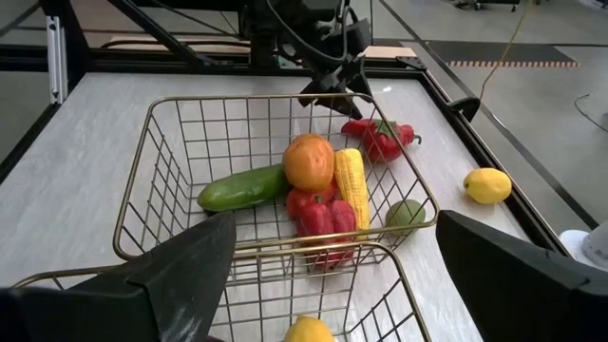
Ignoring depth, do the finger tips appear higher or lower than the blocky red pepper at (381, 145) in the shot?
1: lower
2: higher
1: lower

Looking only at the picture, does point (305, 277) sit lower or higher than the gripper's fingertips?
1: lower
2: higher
1: lower

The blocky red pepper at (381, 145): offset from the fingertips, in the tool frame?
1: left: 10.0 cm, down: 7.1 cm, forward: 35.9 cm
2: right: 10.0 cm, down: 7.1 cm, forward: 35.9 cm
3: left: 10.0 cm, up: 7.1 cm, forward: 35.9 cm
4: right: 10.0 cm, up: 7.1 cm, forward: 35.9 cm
2: right: 10.0 cm, down: 7.1 cm, forward: 35.9 cm

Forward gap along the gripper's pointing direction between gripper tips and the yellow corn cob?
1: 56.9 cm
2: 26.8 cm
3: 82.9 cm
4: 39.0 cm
2: 26.8 cm

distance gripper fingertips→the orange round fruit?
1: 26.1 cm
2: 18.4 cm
1: 26.1 cm

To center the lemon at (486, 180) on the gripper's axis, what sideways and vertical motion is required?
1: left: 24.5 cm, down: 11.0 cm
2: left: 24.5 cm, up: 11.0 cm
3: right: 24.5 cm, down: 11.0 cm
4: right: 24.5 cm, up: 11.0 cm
3: right: 24.5 cm, down: 11.0 cm

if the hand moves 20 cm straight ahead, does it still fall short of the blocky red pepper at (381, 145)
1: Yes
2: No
1: Yes

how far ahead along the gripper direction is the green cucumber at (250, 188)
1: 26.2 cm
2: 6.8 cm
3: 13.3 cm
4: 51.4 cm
1: 26.2 cm

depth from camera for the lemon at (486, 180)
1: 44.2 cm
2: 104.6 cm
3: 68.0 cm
1: 44.2 cm

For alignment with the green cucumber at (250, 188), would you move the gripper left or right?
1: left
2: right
1: left

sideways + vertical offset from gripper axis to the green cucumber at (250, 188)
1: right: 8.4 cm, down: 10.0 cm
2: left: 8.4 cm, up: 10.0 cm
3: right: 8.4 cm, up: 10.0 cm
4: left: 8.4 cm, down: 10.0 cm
4: left: 8.4 cm, down: 10.0 cm

